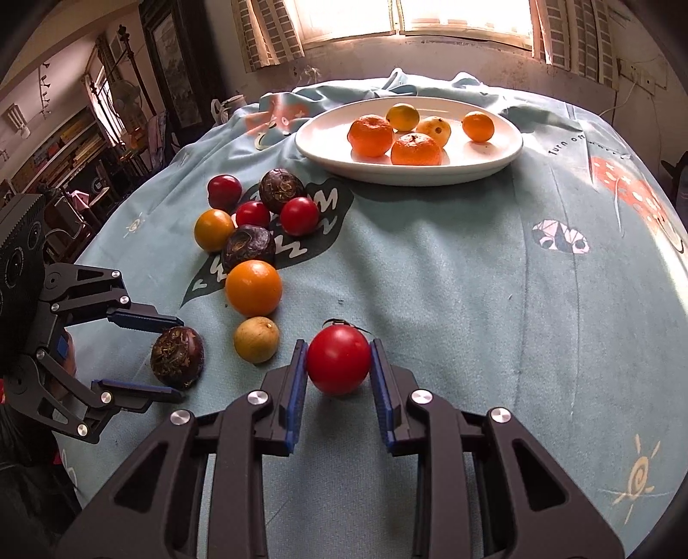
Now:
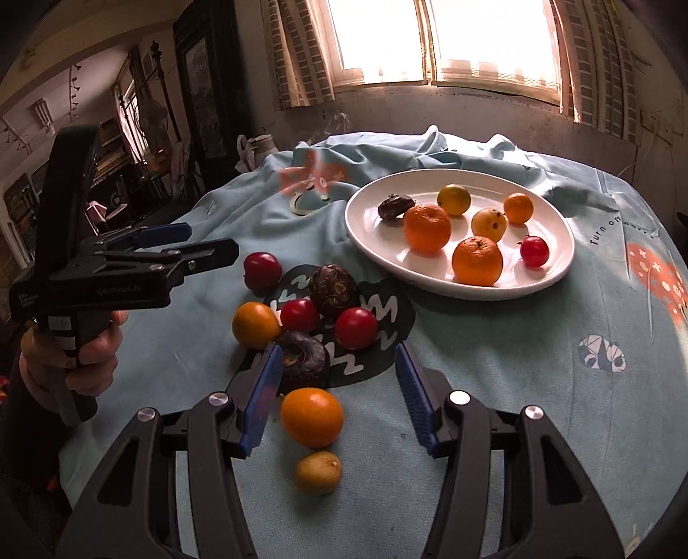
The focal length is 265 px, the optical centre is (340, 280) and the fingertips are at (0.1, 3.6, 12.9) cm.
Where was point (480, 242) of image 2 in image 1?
[414, 136]
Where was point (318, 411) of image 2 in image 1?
[256, 277]
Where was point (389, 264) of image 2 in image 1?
[329, 160]
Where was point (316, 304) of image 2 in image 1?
[265, 203]
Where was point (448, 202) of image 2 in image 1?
[396, 119]
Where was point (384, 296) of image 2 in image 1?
[327, 190]
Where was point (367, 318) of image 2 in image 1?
[309, 205]
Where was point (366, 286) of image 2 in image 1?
[313, 187]
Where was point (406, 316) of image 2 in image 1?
[344, 200]
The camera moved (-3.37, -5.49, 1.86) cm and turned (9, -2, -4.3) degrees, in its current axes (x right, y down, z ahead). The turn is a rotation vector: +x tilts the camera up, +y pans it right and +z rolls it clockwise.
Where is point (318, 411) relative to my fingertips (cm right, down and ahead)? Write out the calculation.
Same point in image 1: (256, 277)
Lens distortion: too large to triangulate
Estimated depth ≈ 13.2 cm
Right of the camera ≈ -1.2 cm
Down from the camera ≈ 7.2 cm
From the fingertips = (right, down, depth) - fingertips = (-1.2, 7.2, 13.2) - (0.1, 3.6, 12.9) = (-1.3, 3.6, 0.3) cm
Between the fingers? no
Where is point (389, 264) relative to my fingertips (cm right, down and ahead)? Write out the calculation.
Same point in image 1: (329, 160)
Lens distortion: too large to triangulate
Estimated depth ≈ 19.6 cm
Right of the camera = (x - centre x) × depth / focal length = (389 - 340) × 19.6 / 265 = 3.6 cm
Down from the camera = (y - centre y) × depth / focal length = (264 - 280) × 19.6 / 265 = -1.2 cm
From the fingertips = (right, down, depth) - fingertips = (3.6, -1.2, 19.6) - (0.1, 3.6, 12.9) = (3.5, -4.8, 6.7) cm
Between the fingers? no
